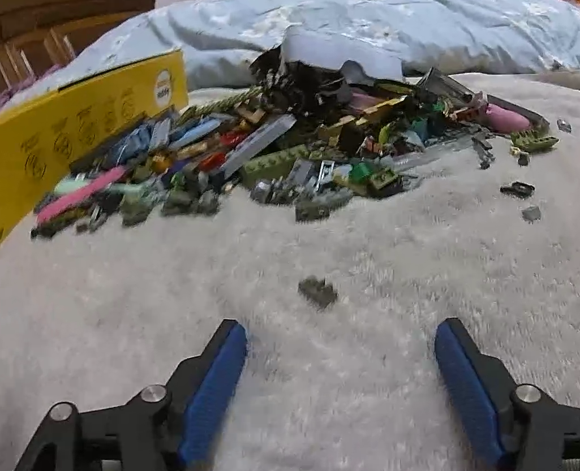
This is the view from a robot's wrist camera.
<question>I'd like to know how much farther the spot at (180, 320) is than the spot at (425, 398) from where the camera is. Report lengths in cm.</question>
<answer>Something like 4.2 centimeters.</answer>
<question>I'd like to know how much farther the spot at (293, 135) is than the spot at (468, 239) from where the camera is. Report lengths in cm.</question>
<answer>Something like 9.4 centimeters.</answer>
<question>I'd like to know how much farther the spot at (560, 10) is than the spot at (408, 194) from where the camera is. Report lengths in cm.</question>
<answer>Something like 30.3 centimeters.</answer>
